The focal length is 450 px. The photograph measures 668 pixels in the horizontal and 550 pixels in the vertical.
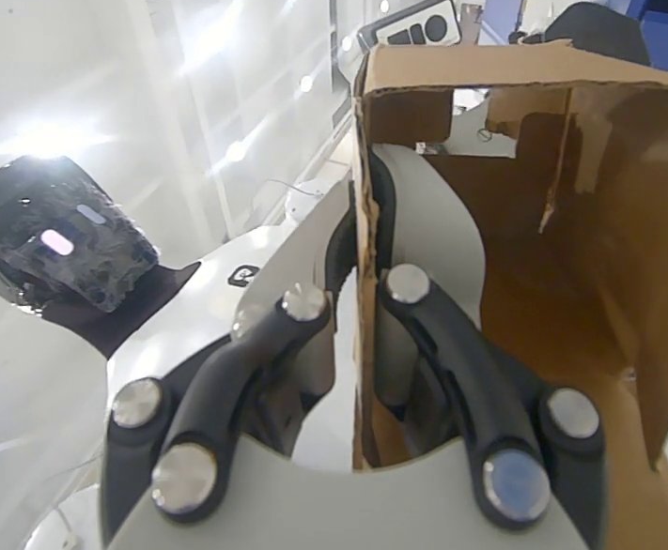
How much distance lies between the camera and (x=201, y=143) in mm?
4680

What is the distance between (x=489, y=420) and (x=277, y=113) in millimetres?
5944

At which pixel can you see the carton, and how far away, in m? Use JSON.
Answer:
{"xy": [630, 190], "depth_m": 0.136}

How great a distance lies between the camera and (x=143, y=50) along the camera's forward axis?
12.358 feet

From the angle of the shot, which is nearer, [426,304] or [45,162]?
[426,304]

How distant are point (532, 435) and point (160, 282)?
0.54 m

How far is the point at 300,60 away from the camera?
216.67 inches

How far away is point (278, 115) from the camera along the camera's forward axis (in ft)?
18.37

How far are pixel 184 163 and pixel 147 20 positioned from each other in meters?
1.45

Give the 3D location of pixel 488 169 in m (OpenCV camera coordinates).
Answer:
(0.067, -0.044, 0.184)

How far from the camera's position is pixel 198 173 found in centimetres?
481.6

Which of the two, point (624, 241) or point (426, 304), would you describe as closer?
point (426, 304)

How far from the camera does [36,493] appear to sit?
4663 mm

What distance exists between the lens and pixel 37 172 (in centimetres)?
50.6

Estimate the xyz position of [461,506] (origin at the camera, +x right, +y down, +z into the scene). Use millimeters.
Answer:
(17, 29, 63)

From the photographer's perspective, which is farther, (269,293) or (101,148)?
(101,148)

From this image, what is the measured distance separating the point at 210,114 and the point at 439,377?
5095 millimetres

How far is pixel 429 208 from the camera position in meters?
0.10
